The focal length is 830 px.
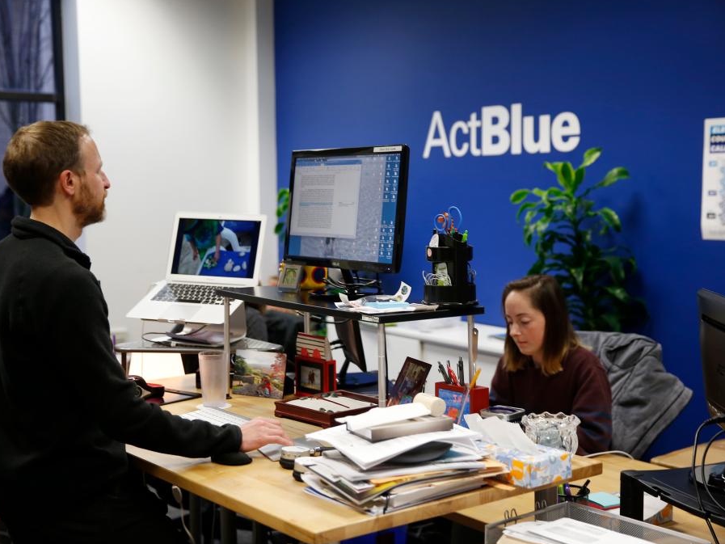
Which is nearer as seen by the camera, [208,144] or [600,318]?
[600,318]

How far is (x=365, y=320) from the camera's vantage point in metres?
2.03

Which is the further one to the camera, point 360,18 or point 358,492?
point 360,18

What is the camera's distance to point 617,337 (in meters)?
3.14

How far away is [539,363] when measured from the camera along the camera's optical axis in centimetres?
282

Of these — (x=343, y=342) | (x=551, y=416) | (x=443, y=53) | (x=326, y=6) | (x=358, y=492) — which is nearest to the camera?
(x=358, y=492)

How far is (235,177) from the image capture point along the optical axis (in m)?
6.05

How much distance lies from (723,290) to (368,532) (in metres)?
2.53

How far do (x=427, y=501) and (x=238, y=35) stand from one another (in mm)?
5034

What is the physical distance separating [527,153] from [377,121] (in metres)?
1.28

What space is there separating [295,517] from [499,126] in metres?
3.24

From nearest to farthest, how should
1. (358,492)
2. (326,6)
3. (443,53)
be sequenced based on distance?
(358,492)
(443,53)
(326,6)

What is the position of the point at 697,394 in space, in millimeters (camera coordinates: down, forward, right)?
(535, 3586, 1462)

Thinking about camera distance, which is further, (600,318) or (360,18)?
(360,18)

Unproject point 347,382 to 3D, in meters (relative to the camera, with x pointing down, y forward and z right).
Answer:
(0.40, 3.00, -0.06)

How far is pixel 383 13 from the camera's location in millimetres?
5148

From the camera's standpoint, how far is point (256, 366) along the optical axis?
261 cm

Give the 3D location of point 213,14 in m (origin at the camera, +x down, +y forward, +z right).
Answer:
(-1.82, 5.87, -1.05)

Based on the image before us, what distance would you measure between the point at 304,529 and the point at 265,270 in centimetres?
456

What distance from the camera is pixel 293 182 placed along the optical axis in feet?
8.47

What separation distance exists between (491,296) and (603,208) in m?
0.99

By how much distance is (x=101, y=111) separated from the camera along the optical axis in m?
5.33

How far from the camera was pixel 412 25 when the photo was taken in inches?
195
